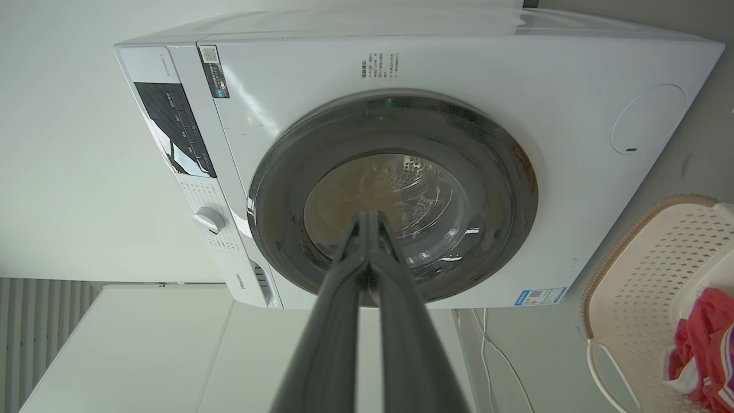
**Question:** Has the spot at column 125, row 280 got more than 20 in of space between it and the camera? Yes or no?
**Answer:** yes

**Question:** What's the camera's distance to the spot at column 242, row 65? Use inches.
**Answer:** around 14.2 in

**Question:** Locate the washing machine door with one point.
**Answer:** column 504, row 190

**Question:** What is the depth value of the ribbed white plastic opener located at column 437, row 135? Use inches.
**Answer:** not in frame

